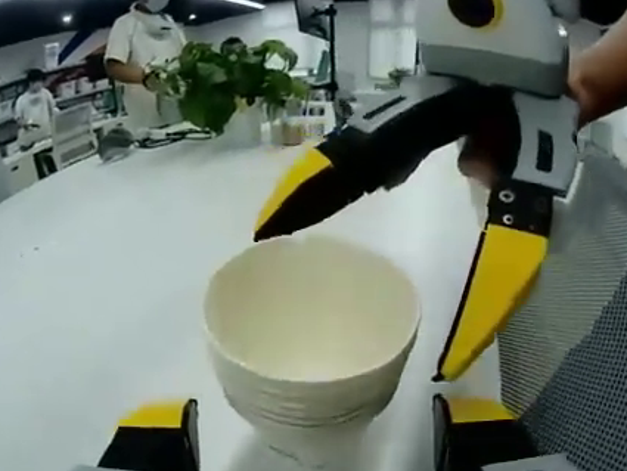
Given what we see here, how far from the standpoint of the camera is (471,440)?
0.215 feet

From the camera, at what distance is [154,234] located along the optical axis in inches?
15.02

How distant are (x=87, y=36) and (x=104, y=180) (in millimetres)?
5879

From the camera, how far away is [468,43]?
0.366ft

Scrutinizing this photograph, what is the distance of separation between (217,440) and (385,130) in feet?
0.647

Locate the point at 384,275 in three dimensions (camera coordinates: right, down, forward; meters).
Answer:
(0.026, 0.014, 0.112)

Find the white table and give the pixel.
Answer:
[40, 269]

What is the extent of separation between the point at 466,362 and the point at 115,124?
3.411 m

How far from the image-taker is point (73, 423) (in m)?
0.142

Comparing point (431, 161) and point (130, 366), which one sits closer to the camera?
point (130, 366)

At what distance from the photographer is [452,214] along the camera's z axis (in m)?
0.423

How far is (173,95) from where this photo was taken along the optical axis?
68.5 centimetres

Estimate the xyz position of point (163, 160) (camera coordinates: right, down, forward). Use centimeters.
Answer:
(-39.3, -20.2, 73.6)

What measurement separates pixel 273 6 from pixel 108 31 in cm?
322.8

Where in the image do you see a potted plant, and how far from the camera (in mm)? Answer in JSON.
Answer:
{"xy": [224, 70], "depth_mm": 638}

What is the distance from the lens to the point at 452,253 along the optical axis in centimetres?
33.5

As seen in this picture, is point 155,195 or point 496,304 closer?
point 496,304

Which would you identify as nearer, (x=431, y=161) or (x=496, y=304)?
(x=496, y=304)

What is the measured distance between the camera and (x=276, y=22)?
4968 millimetres
